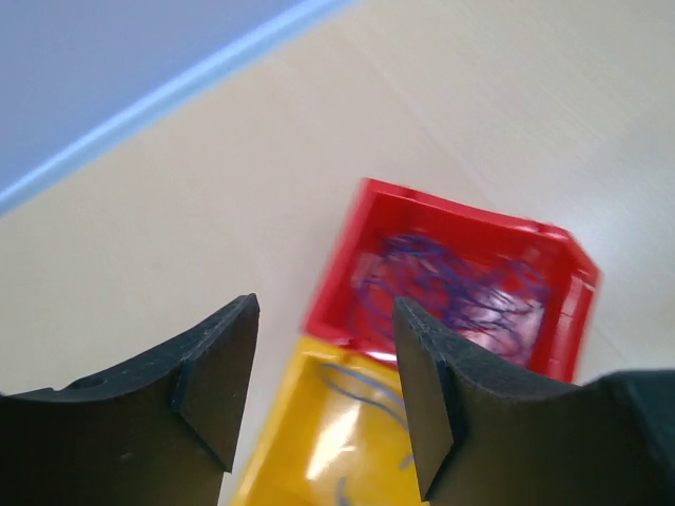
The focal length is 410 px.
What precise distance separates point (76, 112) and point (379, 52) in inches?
12.87

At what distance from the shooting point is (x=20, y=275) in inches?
16.26

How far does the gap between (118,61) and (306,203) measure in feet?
0.812

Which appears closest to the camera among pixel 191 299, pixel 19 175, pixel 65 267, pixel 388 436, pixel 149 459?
pixel 149 459

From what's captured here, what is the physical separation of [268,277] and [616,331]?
0.923 ft

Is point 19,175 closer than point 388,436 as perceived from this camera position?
No

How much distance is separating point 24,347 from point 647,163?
583mm

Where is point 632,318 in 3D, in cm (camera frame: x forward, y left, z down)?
(30.9, -22.1, 4.5)

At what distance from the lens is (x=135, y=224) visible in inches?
16.11

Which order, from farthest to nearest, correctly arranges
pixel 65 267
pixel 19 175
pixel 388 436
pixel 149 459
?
pixel 19 175 → pixel 65 267 → pixel 388 436 → pixel 149 459

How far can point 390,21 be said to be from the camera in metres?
0.437

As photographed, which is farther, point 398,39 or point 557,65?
point 398,39

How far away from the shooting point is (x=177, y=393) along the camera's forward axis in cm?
8.0

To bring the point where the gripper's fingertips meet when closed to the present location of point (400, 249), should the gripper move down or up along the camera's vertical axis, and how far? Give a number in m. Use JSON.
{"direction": "up", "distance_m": 0.024}

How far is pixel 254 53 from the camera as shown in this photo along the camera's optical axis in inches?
18.02

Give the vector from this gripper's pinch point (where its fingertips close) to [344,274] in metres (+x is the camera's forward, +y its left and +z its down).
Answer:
(0.141, -0.008, -0.005)

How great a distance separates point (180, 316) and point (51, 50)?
273 millimetres

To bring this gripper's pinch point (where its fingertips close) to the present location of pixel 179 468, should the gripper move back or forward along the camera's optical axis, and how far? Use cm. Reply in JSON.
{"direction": "back", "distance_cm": 6.9}

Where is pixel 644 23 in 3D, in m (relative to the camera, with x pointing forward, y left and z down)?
(0.386, -0.287, -0.222)

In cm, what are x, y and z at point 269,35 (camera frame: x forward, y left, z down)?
(46.7, 8.1, -25.5)

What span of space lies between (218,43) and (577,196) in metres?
0.402

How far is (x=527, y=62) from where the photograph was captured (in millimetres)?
393

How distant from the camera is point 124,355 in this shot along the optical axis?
1.203 feet

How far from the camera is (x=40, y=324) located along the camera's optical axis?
15.41 inches

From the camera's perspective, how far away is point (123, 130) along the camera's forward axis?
0.463 m

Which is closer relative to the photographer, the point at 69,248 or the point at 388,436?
the point at 388,436

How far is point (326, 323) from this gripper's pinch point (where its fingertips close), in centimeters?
13.1
